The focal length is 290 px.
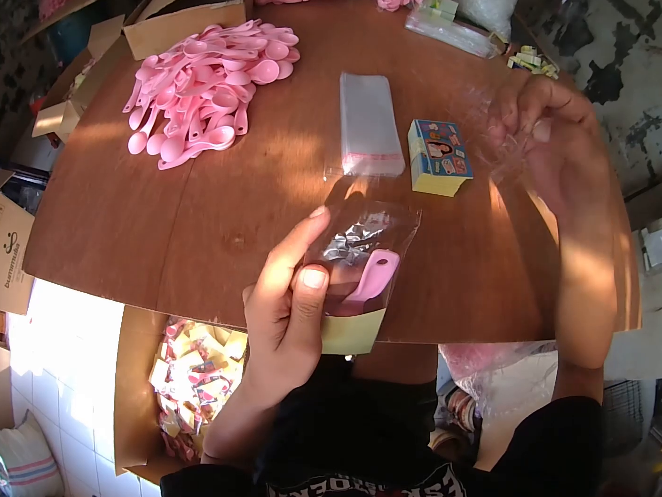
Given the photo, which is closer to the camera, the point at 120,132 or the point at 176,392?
the point at 120,132

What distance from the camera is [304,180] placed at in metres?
0.350

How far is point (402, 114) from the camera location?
1.319ft

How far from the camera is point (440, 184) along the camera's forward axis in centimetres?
34.1

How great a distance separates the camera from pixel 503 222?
36.1 centimetres

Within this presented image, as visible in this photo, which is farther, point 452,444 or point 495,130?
point 452,444

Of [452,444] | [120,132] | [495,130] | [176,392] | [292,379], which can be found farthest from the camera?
[452,444]

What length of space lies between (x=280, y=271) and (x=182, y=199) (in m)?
0.237

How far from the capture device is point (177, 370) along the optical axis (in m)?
0.799

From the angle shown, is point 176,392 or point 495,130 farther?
point 176,392

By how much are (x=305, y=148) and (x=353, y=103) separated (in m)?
0.105

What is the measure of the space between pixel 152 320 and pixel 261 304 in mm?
892

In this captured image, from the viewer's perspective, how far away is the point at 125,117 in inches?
14.64

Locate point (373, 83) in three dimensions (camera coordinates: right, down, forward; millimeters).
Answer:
(64, -259, 403)

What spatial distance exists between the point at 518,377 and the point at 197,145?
67.0cm

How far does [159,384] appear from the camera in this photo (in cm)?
79.0

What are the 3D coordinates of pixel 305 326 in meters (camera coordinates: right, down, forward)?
(-0.017, 0.049, 0.181)

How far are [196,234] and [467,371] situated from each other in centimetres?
57.5

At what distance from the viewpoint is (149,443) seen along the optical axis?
2.407 ft

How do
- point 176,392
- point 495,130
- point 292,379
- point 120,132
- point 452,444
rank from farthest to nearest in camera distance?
point 452,444 → point 176,392 → point 120,132 → point 292,379 → point 495,130

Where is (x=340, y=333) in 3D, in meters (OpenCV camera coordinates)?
(0.007, 0.069, 0.231)

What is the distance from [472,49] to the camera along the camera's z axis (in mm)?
487

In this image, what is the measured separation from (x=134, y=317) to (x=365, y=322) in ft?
2.721
